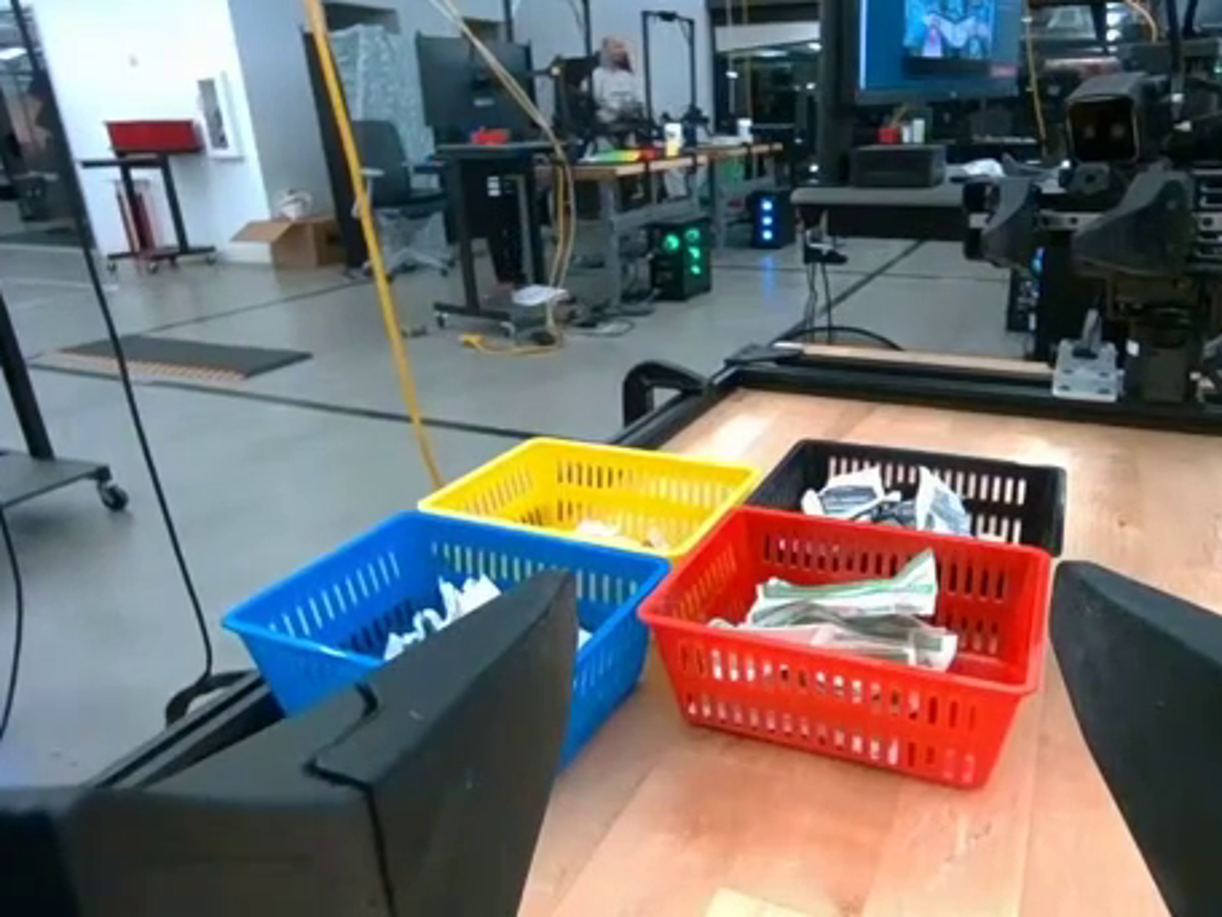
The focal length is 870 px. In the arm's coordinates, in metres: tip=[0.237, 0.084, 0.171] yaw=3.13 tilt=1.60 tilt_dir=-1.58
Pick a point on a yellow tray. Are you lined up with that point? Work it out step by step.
Yellow tray: pixel (564, 483)
Going straight down, the gripper lands: below the image
Offset right in the image: about -0.115 m
Offset up in the image: about 0.397 m
Image right, in the arm's axes = (cos(yaw), sin(yaw)) = (cos(3.13), sin(3.13)) = (-1.000, 0.012)
Image up, in the arm's axes = (-sin(yaw), cos(yaw)) = (-0.012, -1.000)
Move = offset right * image right + offset up * image up = -0.115 * (-1.000, 0.012) + 0.397 * (-0.012, -1.000) = (0.110, -0.398) m
Goal = tip + move = (0.237, 0.084) + (0.110, -0.398) = (0.347, -0.314) m
Distance to move = sqrt(0.110^2 + (-0.398)^2) = 0.413 m
Lined up (within 0.02 m)? 0.413 >= 0.02, so no
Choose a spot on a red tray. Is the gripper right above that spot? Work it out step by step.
Red tray: pixel (909, 719)
Going straight down, the gripper lands: below the image
Offset right in the image: about 0.052 m
Offset up in the image: about 0.170 m
Image right, in the arm's axes = (cos(yaw), sin(yaw)) = (cos(3.13), sin(3.13)) = (-1.000, 0.012)
Image up, in the arm's axes = (-sin(yaw), cos(yaw)) = (-0.012, -1.000)
Move = offset right * image right + offset up * image up = 0.052 * (-1.000, 0.012) + 0.170 * (-0.012, -1.000) = (-0.054, -0.169) m
Goal = tip + move = (0.237, 0.084) + (-0.054, -0.169) = (0.183, -0.085) m
Distance to move = sqrt((-0.054)^2 + (-0.169)^2) = 0.177 m
Lined up (within 0.02 m)? 0.177 >= 0.02, so no
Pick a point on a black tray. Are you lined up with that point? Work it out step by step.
Black tray: pixel (1016, 492)
Going straight down, the gripper lands: below the image
Offset right in the image: about 0.149 m
Offset up in the image: about 0.359 m
Image right, in the arm's axes = (cos(yaw), sin(yaw)) = (cos(3.13), sin(3.13)) = (-1.000, 0.012)
Image up, in the arm's axes = (-sin(yaw), cos(yaw)) = (-0.012, -1.000)
Move = offset right * image right + offset up * image up = 0.149 * (-1.000, 0.012) + 0.359 * (-0.012, -1.000) = (-0.153, -0.357) m
Goal = tip + move = (0.237, 0.084) + (-0.153, -0.357) = (0.084, -0.273) m
Distance to move = sqrt((-0.153)^2 + (-0.357)^2) = 0.388 m
Lined up (within 0.02 m)? 0.388 >= 0.02, so no
